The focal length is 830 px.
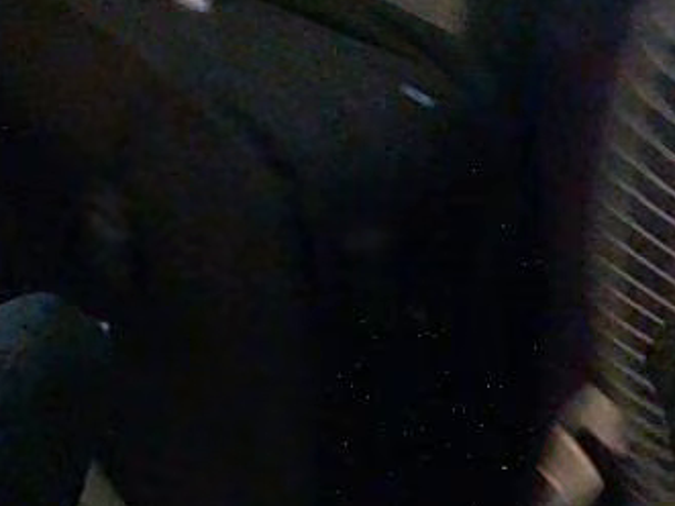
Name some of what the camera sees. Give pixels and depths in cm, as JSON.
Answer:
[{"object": "black suitcase", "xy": [262, 254], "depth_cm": 47.3}]

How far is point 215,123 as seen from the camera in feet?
1.496

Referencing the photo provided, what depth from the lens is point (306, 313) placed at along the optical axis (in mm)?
483

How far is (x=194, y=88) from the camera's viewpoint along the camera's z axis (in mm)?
469

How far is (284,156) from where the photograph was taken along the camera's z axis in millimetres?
447

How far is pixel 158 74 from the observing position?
48.5cm

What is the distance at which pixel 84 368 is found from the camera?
85 millimetres

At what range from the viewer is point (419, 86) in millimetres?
517

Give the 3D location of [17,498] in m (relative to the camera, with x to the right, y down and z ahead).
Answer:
(-0.027, 0.021, 0.069)

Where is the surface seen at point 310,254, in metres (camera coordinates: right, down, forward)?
(-0.015, 0.001, 0.468)

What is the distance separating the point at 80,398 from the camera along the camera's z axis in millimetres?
84
